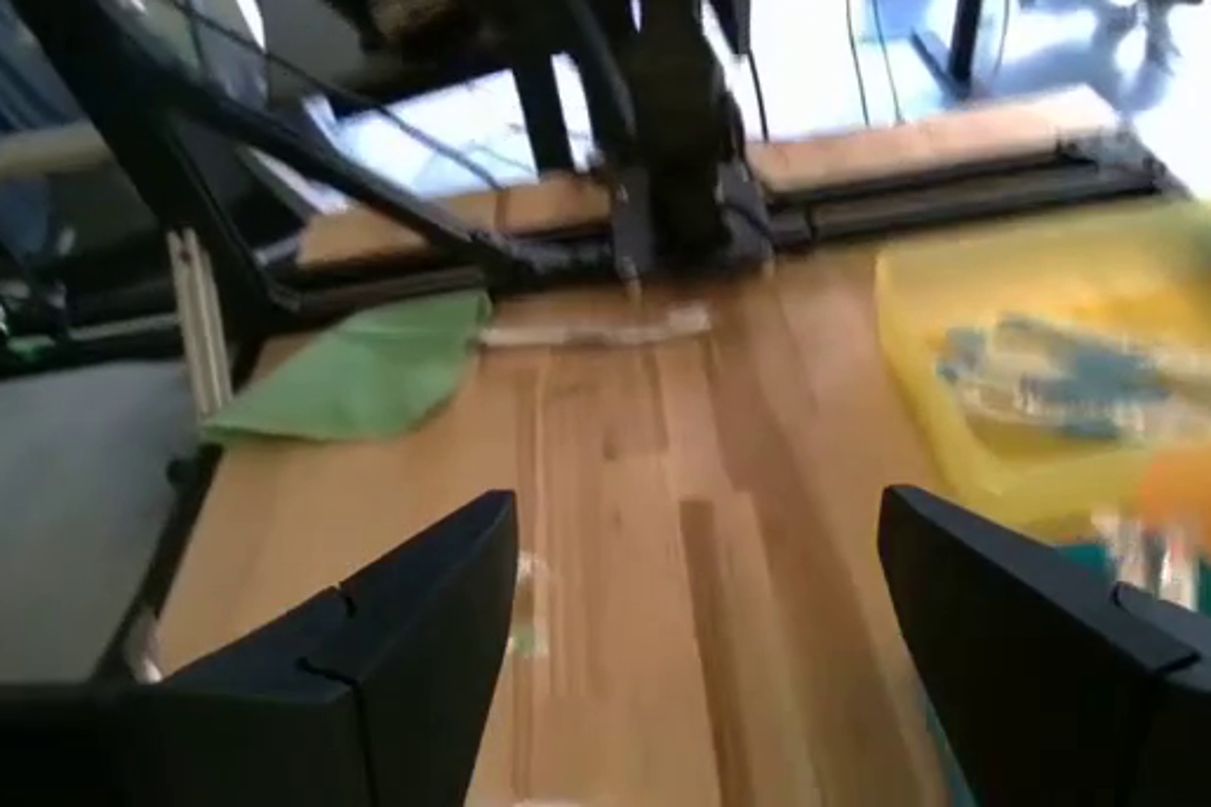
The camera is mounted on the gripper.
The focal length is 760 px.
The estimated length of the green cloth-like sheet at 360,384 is 18cm.
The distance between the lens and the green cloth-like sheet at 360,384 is 56cm.
